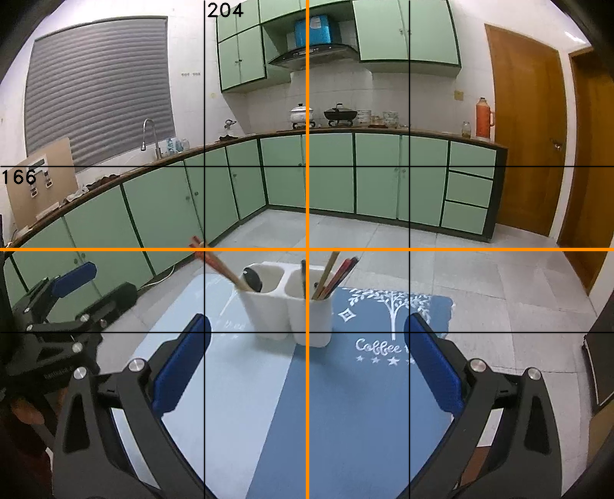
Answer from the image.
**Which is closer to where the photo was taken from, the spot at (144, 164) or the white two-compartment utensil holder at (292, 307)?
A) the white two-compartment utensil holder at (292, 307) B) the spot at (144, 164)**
A

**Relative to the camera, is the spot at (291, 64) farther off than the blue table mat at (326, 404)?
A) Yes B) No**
A

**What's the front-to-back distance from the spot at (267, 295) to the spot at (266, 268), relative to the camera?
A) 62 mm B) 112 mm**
A

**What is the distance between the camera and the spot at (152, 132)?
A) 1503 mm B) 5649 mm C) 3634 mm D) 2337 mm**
A

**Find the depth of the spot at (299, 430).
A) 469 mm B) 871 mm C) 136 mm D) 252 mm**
D

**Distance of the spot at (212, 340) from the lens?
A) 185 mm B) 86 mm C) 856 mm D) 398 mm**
D

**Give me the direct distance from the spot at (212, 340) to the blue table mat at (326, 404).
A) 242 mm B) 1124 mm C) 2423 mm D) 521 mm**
A

